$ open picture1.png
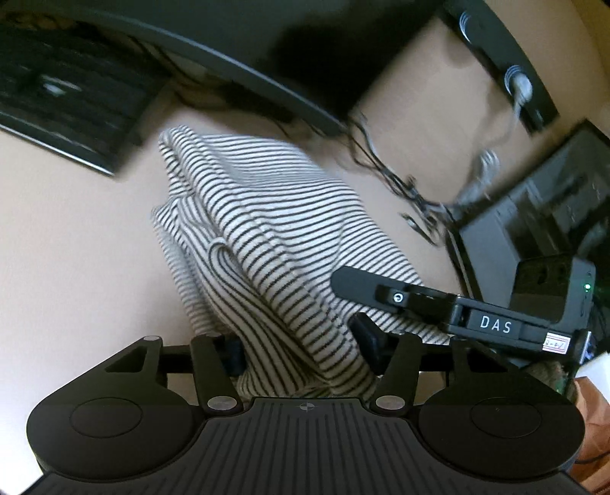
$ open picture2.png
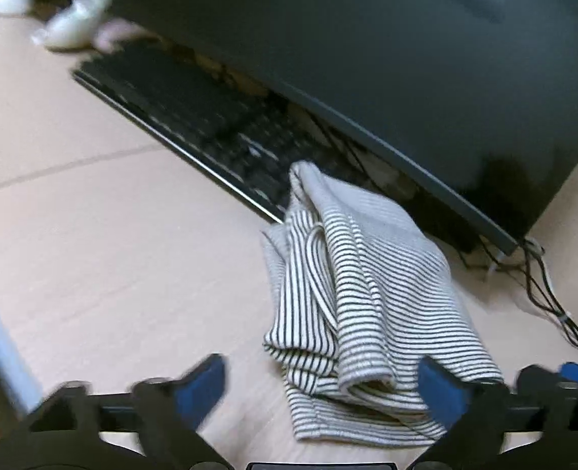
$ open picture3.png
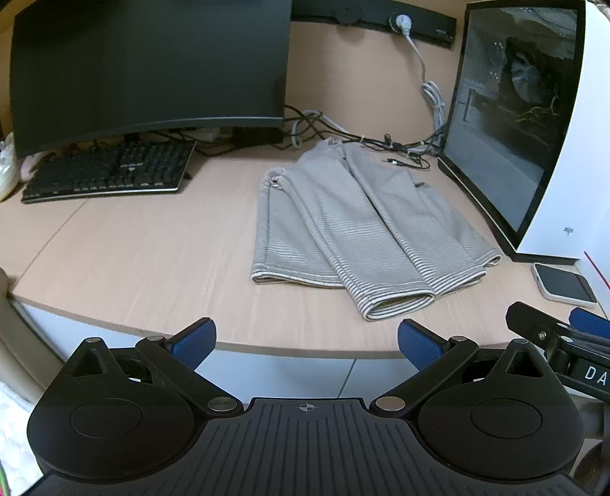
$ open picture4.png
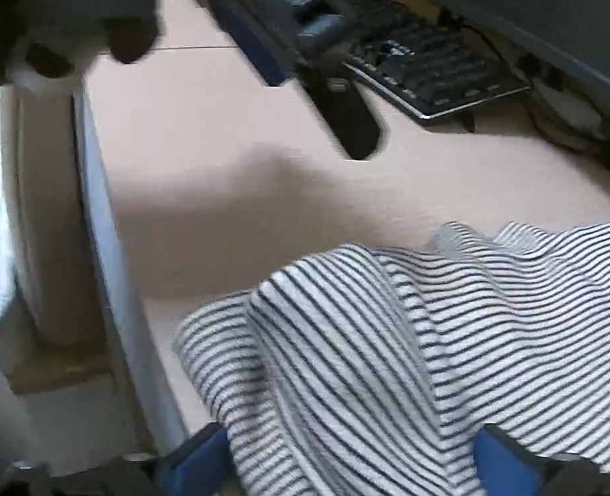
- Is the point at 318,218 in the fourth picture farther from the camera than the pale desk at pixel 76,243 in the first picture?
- yep
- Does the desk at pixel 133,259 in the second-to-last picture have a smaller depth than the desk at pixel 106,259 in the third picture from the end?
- nope
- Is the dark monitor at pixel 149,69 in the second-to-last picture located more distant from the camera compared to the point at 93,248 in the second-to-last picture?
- yep
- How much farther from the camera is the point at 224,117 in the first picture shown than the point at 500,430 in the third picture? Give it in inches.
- 11 inches
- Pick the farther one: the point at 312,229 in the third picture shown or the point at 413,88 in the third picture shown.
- the point at 413,88 in the third picture shown
